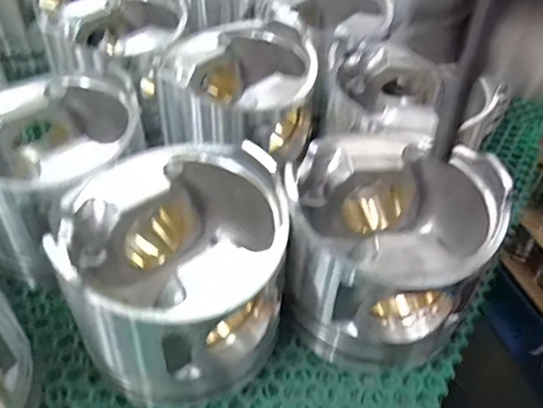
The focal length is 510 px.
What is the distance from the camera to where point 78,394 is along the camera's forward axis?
0.906ft

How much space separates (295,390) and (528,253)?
0.866m

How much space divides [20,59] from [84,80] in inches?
9.19

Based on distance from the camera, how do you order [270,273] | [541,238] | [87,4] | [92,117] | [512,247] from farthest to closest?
[512,247], [541,238], [87,4], [92,117], [270,273]

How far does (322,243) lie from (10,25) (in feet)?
1.289

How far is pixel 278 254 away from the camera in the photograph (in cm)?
23.8

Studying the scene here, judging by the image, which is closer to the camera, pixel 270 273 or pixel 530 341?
pixel 270 273

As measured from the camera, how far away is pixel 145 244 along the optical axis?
291 millimetres

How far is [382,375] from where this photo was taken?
0.293m

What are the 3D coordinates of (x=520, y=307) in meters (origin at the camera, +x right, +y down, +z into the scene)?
(0.466, 0.193, 0.963)

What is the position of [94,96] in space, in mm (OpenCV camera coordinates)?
(-118, -72, 342)

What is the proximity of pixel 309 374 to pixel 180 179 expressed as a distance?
13.2cm

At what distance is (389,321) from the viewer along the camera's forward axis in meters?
0.269

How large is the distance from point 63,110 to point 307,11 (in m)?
0.224

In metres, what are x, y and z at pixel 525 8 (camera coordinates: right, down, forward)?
(0.096, -0.074, 0.194)

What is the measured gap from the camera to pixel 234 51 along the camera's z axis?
0.392m

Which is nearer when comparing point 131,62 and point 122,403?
point 122,403

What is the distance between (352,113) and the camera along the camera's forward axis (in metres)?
0.324

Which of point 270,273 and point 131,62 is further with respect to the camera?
point 131,62

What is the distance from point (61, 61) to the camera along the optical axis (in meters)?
0.374

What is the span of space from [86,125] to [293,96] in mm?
142

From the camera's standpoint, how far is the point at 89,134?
1.147 ft

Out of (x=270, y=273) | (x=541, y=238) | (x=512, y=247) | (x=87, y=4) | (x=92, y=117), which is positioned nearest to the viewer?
(x=270, y=273)
